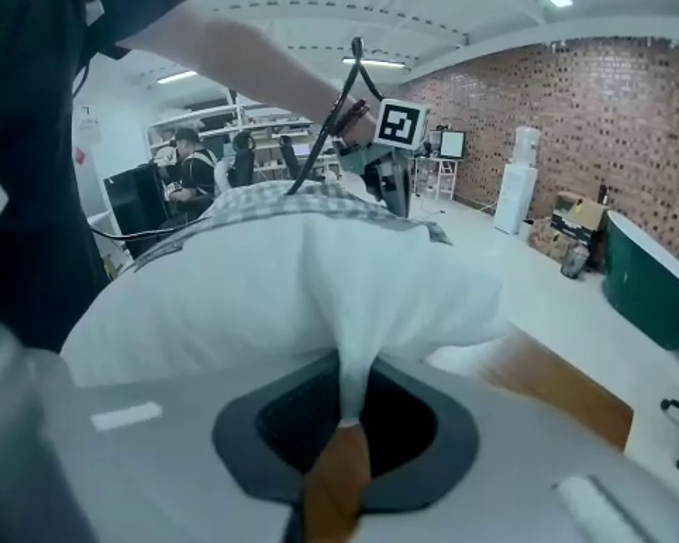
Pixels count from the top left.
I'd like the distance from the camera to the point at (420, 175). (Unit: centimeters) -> Maybe 350.2 cm.
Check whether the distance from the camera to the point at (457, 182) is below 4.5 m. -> Yes
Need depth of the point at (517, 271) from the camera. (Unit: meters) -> Around 1.558 m.
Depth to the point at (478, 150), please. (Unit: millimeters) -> About 2524 mm from the camera.
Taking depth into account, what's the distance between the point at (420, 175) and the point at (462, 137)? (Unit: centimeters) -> My estimate is 105.7 cm.
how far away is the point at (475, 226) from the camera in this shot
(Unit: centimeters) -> The depth is 234.5 cm.
